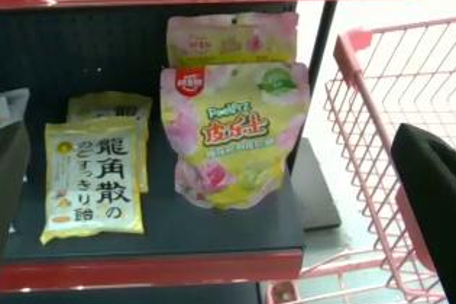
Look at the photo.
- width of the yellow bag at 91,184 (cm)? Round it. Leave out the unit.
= 12
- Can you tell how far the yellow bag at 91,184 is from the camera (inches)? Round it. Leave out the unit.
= 25
